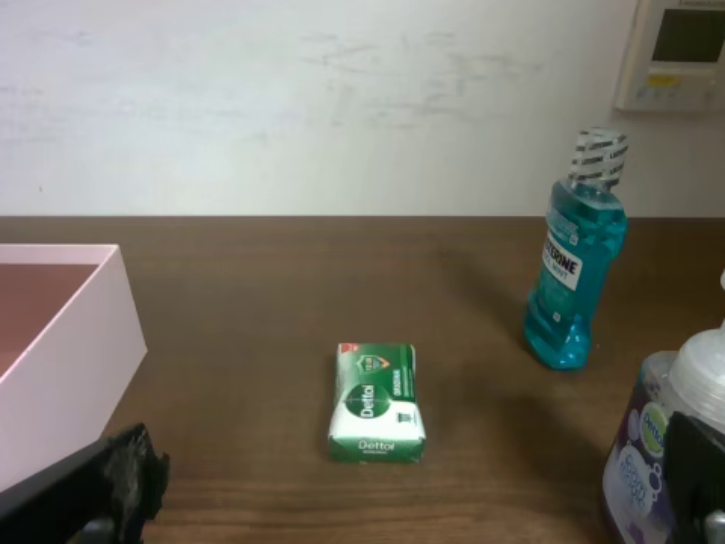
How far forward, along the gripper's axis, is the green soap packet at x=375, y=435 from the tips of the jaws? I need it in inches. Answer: Roughly 5.8 inches
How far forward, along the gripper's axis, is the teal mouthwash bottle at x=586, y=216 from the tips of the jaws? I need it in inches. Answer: Roughly 9.5 inches
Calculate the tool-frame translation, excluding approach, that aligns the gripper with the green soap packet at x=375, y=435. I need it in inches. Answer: Left by 0.4 inches and down by 5.3 inches
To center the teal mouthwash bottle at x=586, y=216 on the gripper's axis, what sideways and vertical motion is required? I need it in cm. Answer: Right by 13.0 centimeters and down by 3.2 centimeters
